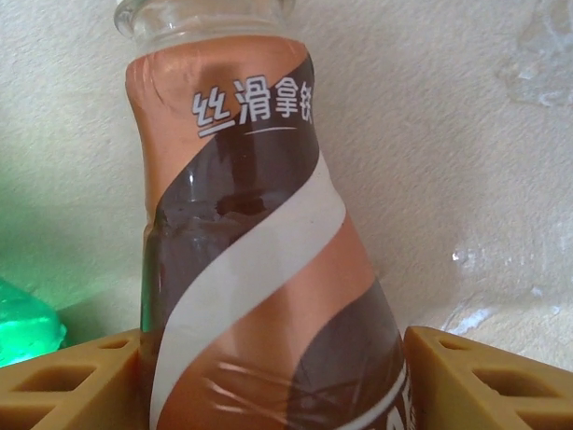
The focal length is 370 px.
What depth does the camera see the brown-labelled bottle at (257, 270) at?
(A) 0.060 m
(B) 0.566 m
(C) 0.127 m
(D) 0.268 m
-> A
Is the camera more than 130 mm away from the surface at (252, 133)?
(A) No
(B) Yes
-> A
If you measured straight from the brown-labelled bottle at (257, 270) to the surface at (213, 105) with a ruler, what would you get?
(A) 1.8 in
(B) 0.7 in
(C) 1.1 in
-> C
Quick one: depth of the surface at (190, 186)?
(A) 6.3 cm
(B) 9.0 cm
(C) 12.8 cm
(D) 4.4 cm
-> A
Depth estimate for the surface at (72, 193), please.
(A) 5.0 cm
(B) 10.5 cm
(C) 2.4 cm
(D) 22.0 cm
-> B
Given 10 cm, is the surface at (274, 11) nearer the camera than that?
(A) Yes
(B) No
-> A
